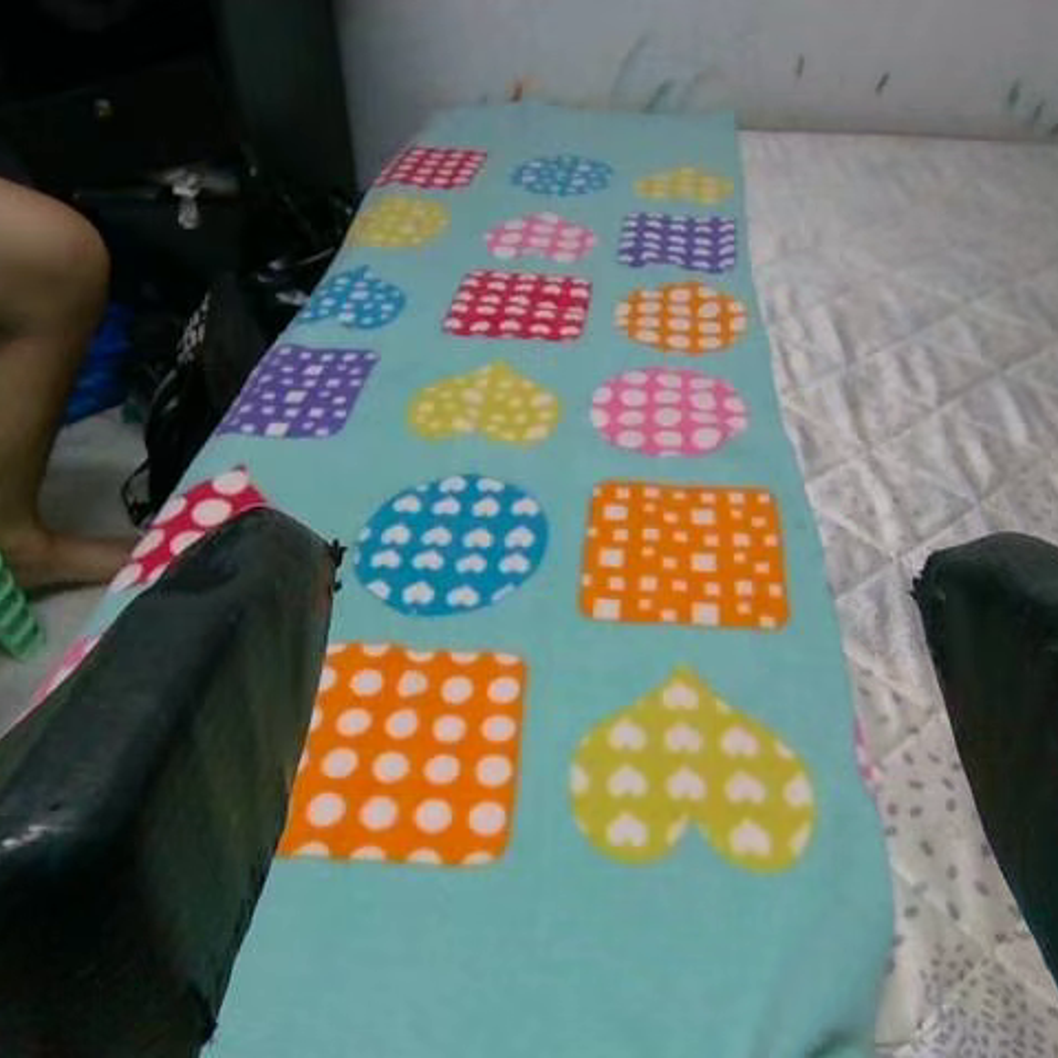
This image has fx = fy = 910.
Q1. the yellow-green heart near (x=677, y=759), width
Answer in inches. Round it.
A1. 5 inches.

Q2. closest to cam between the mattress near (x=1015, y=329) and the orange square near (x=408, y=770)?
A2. The orange square.

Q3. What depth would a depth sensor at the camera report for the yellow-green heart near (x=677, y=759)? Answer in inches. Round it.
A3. 20 inches.

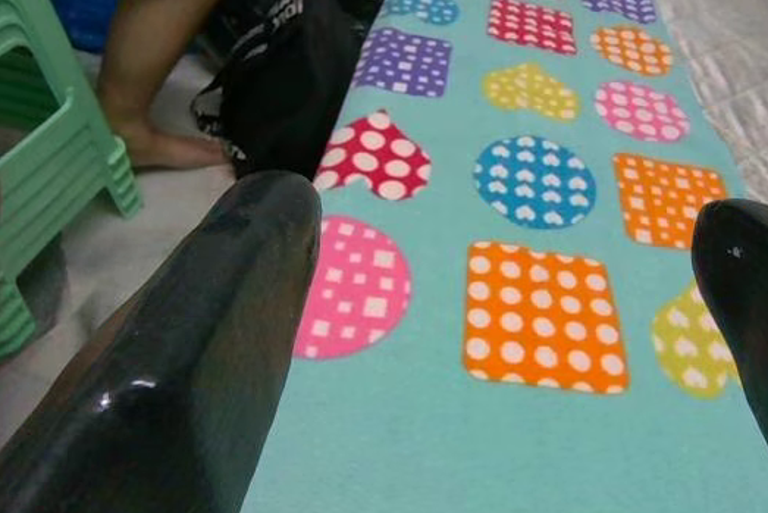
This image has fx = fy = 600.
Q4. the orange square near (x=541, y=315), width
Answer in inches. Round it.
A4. 5 inches.

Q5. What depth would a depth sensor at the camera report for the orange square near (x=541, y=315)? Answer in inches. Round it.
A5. 20 inches.

